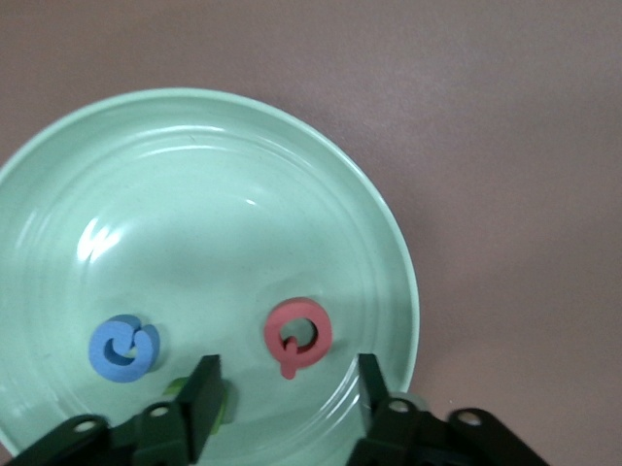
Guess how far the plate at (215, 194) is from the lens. 17.5 cm
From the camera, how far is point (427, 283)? 18.5 cm
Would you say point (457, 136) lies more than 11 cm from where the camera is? Yes
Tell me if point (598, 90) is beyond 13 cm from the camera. Yes
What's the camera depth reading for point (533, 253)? 18.3 cm
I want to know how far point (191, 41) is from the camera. 17.0 cm
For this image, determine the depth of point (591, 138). 17.6 cm
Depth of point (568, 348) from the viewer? 18.9 cm
